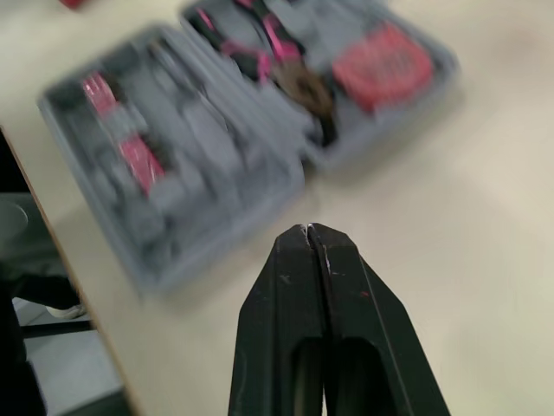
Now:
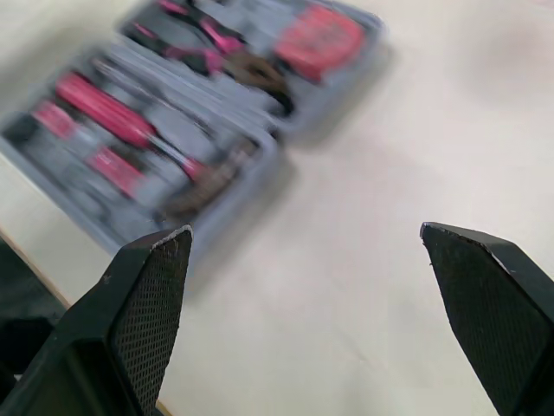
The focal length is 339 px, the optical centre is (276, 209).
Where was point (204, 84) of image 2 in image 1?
[249, 90]
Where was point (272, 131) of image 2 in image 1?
[303, 159]
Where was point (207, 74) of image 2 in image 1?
[255, 79]
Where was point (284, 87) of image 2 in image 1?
[330, 112]
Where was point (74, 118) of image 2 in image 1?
[117, 96]
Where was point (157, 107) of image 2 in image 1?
[196, 104]
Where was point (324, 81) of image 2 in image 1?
[375, 115]
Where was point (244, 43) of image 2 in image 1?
[303, 53]
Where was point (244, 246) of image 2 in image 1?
[244, 274]
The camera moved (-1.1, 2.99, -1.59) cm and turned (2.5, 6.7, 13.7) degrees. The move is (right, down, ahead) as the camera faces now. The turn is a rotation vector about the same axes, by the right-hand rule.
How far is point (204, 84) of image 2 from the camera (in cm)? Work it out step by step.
Same point in image 1: (249, 90)
Lens distortion: small
With the camera's turn undone = (249, 90) rotated by (-2.5, -6.7, -13.7) degrees = (183, 118)
Shift in y = 118 - 84 = 34 px
Pixels from centre = 118 - 209 = -91 px
Depth = (focal length * move down - pixels from centre * move ahead) / shift = (339 * 2.99 - (-91) * (-1.59)) / 34 = (1013.61 - 144.69) / 34 = 868.92 / 34 = 25.6 cm
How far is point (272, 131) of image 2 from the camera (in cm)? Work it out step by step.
Same point in image 1: (303, 159)
Lens distortion: small
With the camera's turn undone = (303, 159) rotated by (-2.5, -6.7, -13.7) degrees = (253, 174)
Shift in y = 174 - 131 = 43 px
Pixels from centre = 174 - 209 = -35 px
Depth = (focal length * move down - pixels from centre * move ahead) / shift = (339 * 2.99 - (-35) * (-1.59)) / 43 = (1013.61 - 55.65) / 43 = 957.96 / 43 = 22.3 cm
